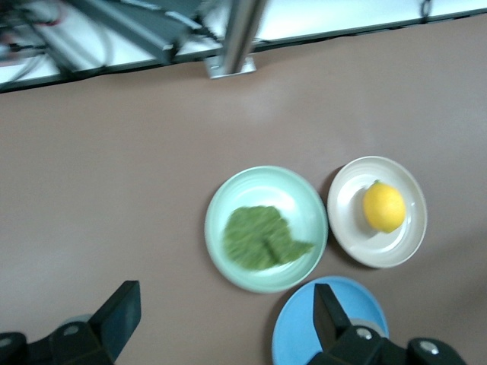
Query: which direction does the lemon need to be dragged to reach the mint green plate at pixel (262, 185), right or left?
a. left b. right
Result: a. left
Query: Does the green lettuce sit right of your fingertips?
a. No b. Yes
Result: b. Yes
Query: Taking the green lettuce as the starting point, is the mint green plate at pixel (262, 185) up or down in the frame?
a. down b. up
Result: b. up
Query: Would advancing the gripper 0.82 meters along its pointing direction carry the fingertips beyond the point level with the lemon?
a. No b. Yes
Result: b. Yes
